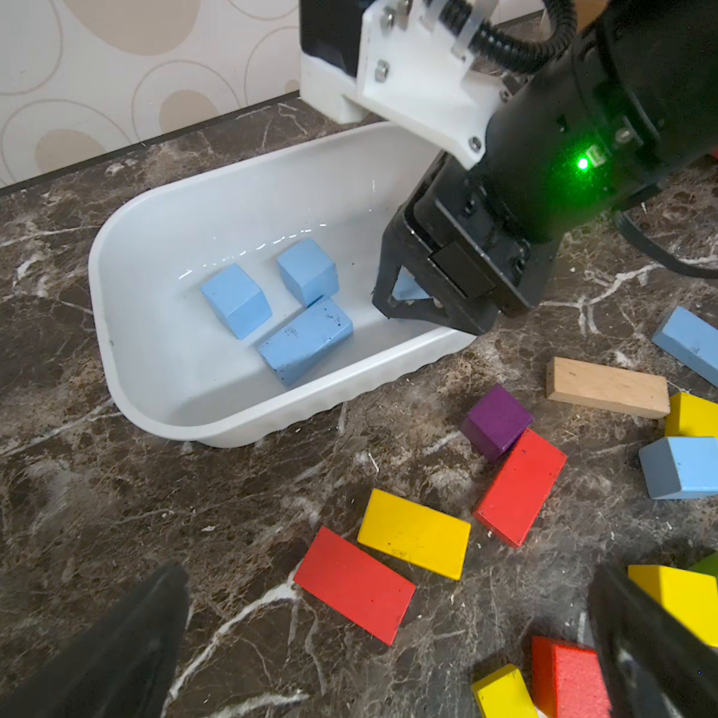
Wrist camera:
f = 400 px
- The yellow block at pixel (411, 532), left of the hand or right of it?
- Right.
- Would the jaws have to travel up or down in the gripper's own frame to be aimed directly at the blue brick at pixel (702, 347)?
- Down.
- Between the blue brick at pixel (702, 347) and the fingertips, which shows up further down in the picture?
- The fingertips.
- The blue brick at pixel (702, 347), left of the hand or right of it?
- Right.
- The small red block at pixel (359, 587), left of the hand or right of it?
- Left.
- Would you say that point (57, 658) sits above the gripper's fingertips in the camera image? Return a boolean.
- False.
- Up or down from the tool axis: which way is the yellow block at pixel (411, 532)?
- Down.
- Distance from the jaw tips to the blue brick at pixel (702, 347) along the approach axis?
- About 18.9cm.
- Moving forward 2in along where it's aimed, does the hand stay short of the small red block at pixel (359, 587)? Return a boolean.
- True
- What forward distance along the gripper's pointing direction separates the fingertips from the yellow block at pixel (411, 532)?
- About 9.7cm.
